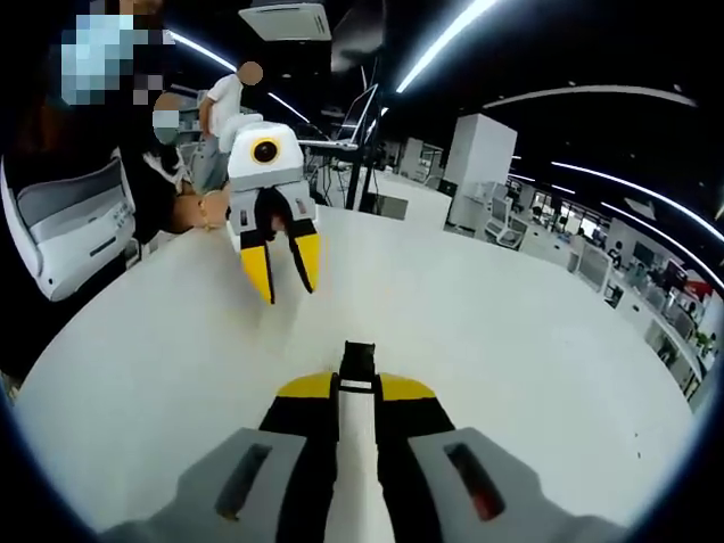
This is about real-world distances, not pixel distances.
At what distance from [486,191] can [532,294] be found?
4069 millimetres

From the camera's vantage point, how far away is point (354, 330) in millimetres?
224

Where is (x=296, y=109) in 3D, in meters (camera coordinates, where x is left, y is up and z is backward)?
(1.546, 3.831, -4.599)

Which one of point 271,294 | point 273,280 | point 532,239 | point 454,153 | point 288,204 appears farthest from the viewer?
point 454,153

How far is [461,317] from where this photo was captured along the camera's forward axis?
28.0 centimetres

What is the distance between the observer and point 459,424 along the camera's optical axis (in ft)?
0.477

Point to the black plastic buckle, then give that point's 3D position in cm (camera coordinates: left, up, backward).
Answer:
[359, 361], at (0.2, -5.5, -14.1)

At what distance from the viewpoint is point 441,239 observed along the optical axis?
0.583 m

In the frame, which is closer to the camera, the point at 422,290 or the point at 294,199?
the point at 294,199

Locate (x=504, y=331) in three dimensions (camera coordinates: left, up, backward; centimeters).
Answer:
(-18.6, -7.8, -26.6)

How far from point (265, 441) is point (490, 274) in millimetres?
479

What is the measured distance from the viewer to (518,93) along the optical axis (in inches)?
91.21

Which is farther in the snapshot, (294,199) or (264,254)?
(294,199)

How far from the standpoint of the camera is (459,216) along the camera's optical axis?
4321mm

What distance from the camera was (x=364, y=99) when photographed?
0.717 m

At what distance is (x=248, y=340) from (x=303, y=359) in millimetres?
50

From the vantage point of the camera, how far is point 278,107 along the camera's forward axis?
14.675ft

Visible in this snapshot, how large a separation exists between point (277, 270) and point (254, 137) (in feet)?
0.536
